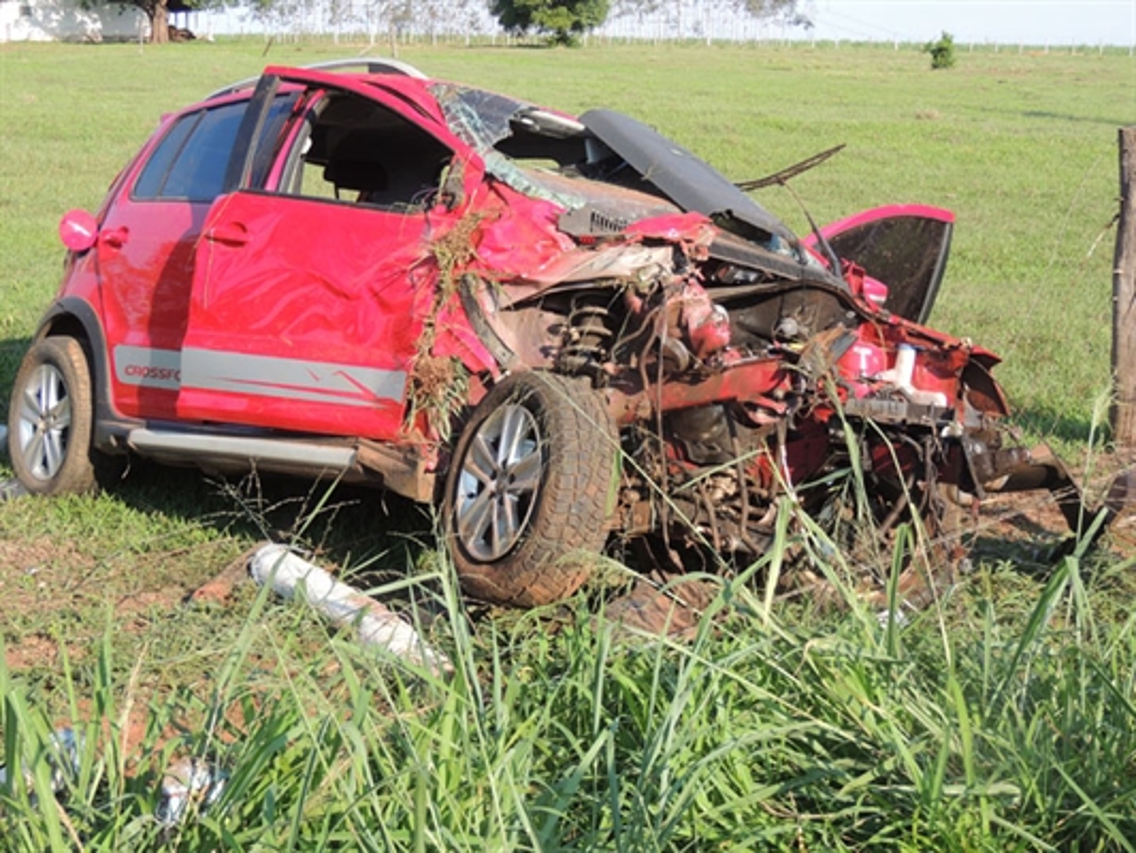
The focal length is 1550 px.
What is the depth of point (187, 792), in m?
3.162
